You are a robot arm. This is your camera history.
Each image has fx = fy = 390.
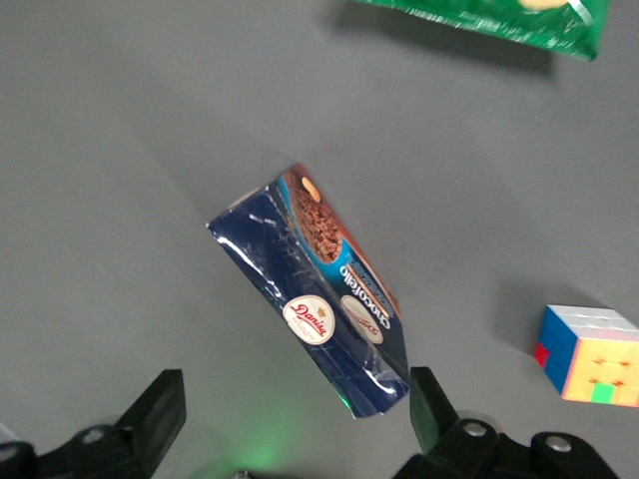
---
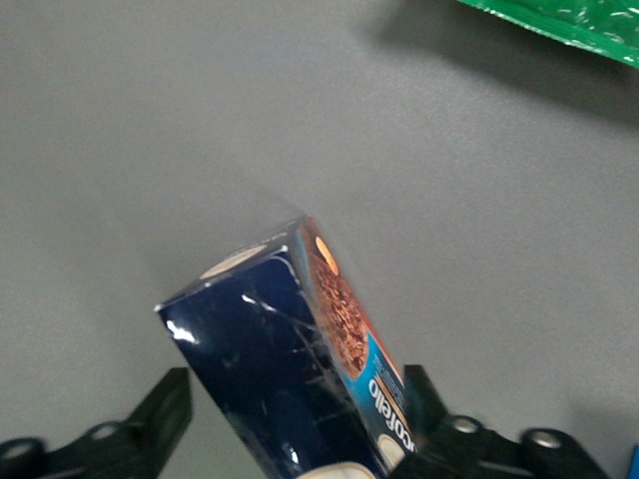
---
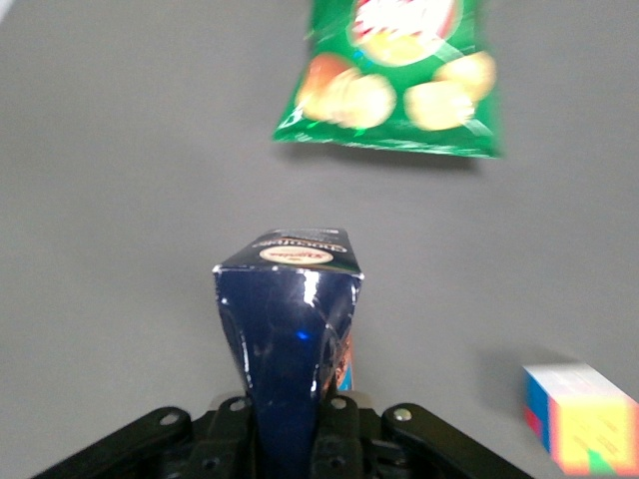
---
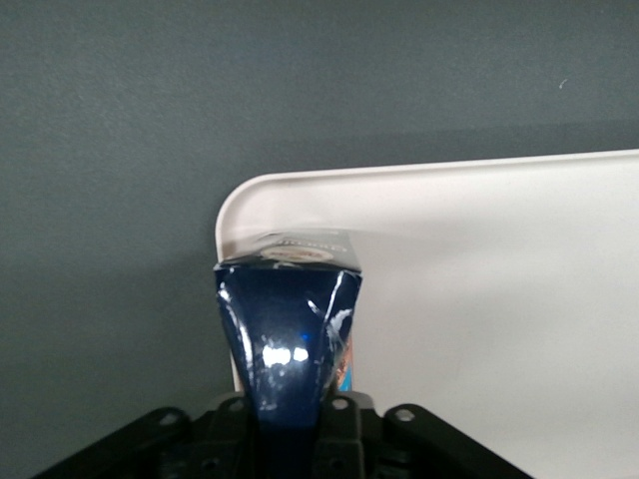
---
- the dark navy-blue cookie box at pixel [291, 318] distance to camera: 117 mm
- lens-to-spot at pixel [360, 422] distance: 107 mm
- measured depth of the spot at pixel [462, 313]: 210 mm
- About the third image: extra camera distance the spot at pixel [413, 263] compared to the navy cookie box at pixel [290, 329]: 250 mm
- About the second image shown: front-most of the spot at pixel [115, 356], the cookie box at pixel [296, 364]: the cookie box at pixel [296, 364]
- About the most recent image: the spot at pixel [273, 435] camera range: 105 mm
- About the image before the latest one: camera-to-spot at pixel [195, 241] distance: 377 mm
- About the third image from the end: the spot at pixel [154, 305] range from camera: 244 mm
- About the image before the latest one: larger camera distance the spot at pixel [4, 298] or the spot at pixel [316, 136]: the spot at pixel [4, 298]
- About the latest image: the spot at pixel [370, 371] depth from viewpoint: 229 mm
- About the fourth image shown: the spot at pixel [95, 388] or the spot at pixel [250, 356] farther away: the spot at pixel [95, 388]
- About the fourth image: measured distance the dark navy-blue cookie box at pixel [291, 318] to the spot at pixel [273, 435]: 32 mm
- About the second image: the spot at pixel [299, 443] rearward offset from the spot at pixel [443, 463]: 46 mm
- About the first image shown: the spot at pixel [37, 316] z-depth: 391 mm
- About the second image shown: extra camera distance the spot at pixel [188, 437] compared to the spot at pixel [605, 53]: 66 mm
